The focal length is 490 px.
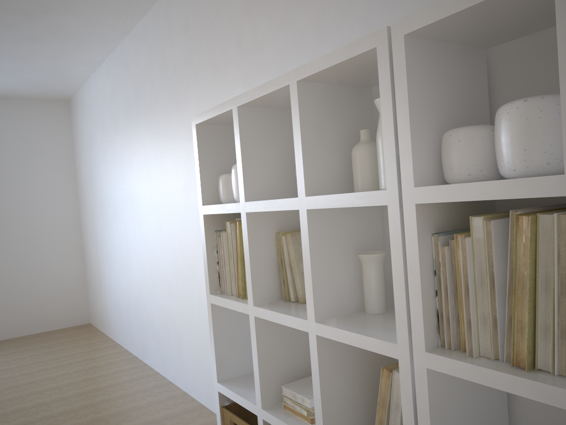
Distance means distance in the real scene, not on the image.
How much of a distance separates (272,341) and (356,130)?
89 cm

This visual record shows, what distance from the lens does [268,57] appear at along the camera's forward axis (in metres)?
2.31

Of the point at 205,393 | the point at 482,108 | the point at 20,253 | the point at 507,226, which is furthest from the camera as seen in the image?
the point at 20,253

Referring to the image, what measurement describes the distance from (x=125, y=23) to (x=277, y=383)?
3035 mm

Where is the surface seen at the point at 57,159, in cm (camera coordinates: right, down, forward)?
(-276, -75, 600)

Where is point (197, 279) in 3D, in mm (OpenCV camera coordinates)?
(-570, 394, 3249)

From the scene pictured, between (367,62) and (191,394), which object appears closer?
(367,62)

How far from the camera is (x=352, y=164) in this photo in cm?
159

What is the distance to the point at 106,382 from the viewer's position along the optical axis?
395 cm

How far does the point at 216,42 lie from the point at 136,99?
1464 millimetres

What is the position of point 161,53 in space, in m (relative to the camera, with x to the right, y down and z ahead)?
(-0.85, -1.16, 3.43)

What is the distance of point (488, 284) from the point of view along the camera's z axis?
1.11 m

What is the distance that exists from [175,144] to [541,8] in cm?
263

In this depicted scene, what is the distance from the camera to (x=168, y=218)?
3.59m

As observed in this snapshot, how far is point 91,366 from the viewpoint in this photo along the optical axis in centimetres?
439

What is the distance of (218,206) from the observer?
210 centimetres

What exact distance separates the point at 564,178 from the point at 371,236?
0.86m

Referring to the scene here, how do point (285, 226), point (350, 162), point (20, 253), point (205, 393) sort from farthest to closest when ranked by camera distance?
point (20, 253)
point (205, 393)
point (285, 226)
point (350, 162)

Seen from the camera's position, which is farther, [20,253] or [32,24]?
[20,253]

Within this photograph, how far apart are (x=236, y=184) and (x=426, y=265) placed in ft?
3.36

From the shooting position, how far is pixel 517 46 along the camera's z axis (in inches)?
51.8

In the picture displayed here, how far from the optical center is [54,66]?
183 inches

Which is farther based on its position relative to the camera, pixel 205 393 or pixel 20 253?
pixel 20 253
